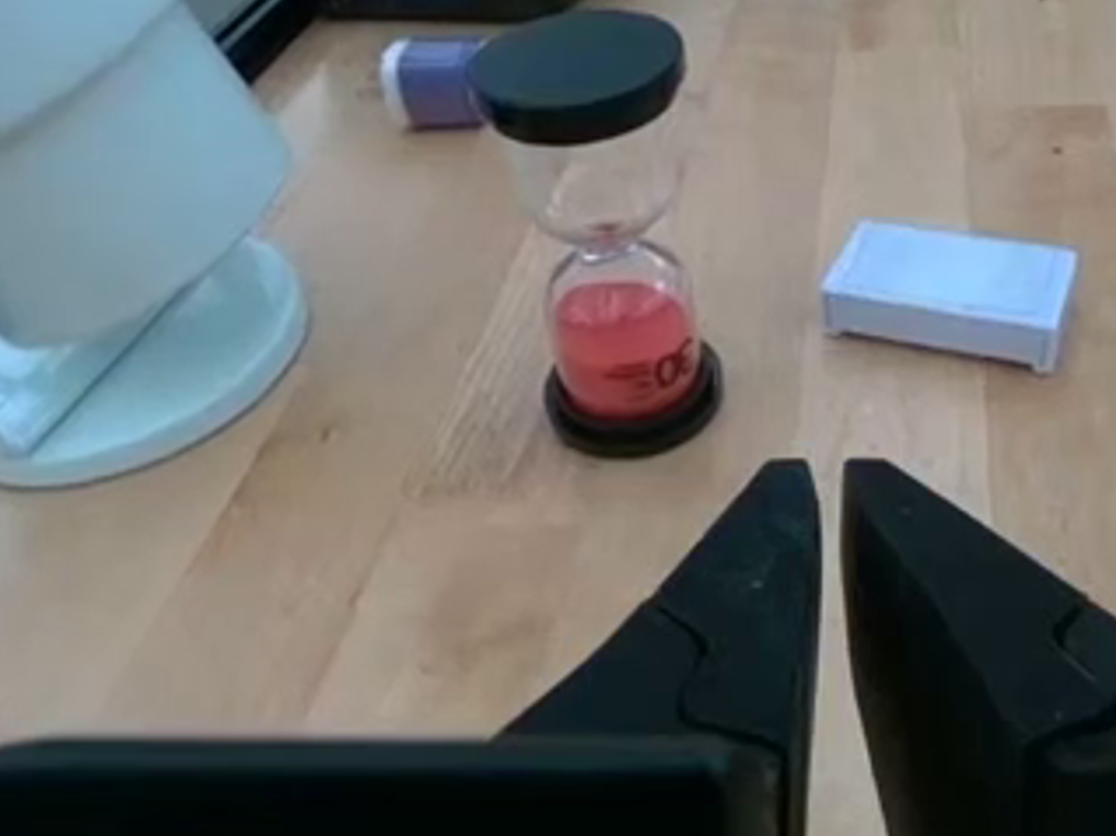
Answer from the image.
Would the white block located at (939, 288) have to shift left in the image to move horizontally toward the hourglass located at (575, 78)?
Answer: yes
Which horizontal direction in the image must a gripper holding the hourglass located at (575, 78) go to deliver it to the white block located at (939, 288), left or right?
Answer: right
